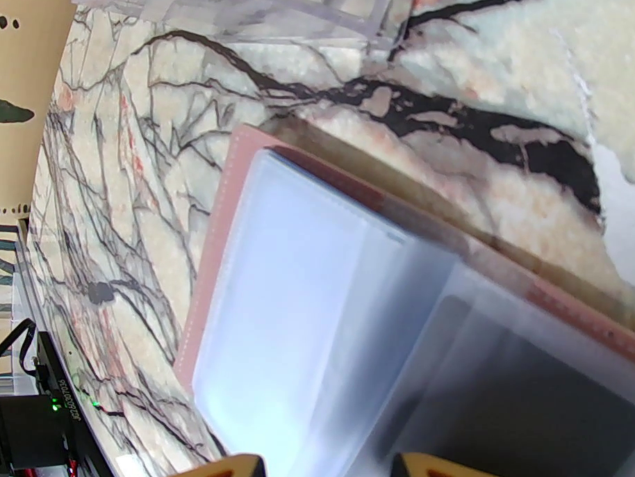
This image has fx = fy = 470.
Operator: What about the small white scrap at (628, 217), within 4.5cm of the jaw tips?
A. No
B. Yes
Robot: A
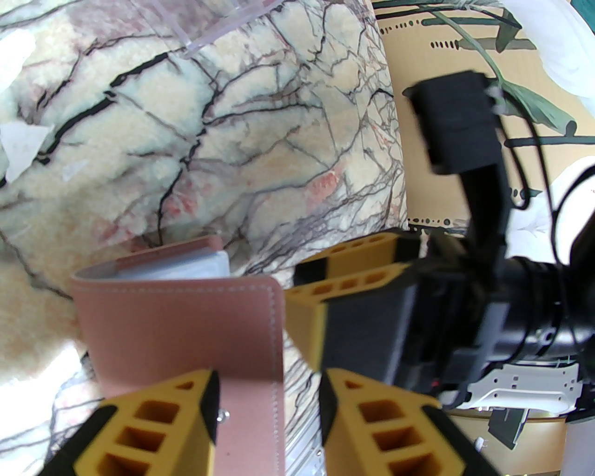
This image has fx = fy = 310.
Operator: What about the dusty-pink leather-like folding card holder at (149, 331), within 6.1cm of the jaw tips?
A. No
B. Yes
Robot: B
